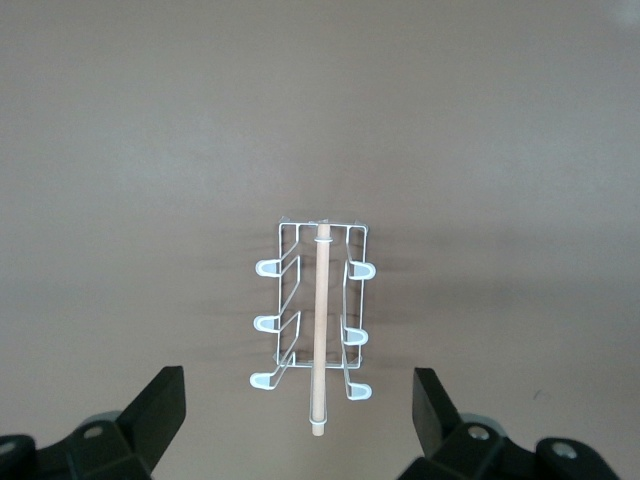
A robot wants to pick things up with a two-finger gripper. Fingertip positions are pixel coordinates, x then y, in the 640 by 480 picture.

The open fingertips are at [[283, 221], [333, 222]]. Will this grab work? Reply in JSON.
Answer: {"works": false, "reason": "off_balance"}

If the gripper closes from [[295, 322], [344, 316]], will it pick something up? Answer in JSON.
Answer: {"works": true}

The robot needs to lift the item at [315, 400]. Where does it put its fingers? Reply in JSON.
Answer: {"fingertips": [[305, 329], [334, 330]]}

